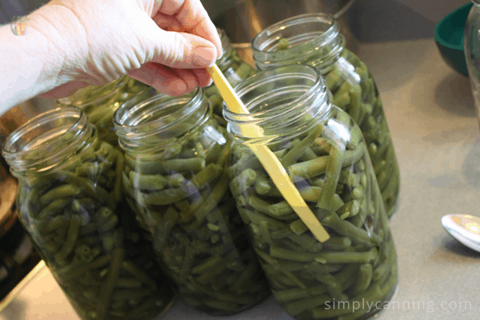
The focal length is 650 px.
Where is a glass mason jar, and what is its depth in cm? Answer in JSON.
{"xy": [189, 202], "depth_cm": 44.8}
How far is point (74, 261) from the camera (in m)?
0.479
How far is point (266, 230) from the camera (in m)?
0.428
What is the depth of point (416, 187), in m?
0.545
